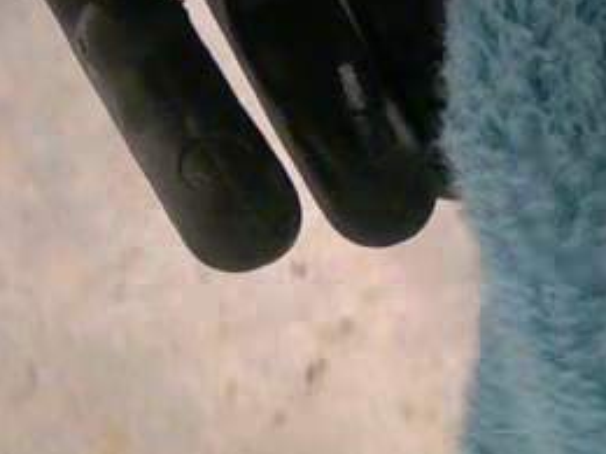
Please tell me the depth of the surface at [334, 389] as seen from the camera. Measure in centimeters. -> Around 60.6 cm.
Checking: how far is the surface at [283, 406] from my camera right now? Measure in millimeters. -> Its depth is about 606 mm.
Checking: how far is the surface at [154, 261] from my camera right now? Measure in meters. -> The surface at [154, 261] sits about 0.698 m away.
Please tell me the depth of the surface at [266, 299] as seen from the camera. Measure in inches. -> 26.0 in or so.
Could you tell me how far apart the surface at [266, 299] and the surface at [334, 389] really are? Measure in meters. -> I'd say 0.090 m.
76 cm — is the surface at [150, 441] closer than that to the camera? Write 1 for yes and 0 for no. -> 1
